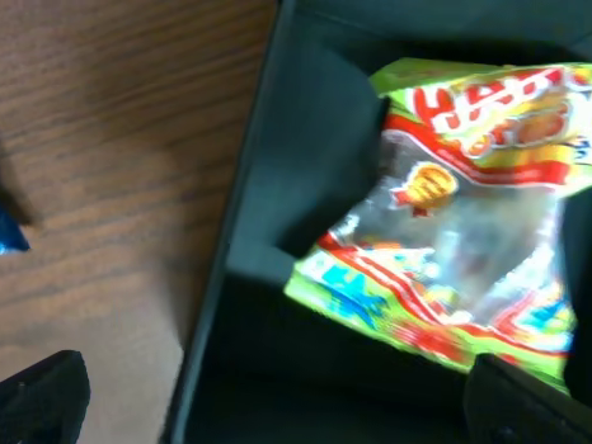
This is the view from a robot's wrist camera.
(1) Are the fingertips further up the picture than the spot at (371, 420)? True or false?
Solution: True.
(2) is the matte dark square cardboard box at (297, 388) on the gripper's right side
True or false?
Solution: True.
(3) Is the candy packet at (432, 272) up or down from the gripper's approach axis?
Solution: Down.
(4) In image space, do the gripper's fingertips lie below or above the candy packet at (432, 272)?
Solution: Below.
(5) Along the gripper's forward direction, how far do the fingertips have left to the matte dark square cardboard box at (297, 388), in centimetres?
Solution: 7.9 centimetres.
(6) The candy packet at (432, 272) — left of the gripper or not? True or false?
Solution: False.
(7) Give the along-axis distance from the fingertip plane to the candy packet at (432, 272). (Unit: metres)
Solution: 0.088 metres.
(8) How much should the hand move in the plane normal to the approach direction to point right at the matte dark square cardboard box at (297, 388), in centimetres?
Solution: Right 1.3 centimetres, down 9.1 centimetres.
